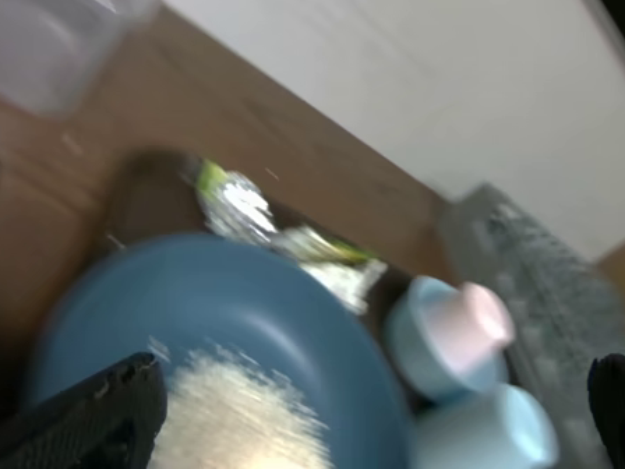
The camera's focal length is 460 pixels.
Prompt: After turning this image 90 degrees to the right, is the dark-blue bowl located at <197, 292> in the top or bottom half?
Response: Top.

Prompt: Which vertical edge of the frame is the closest one to the dark-blue bowl located at <197, 292>, right or left?
Response: Left.

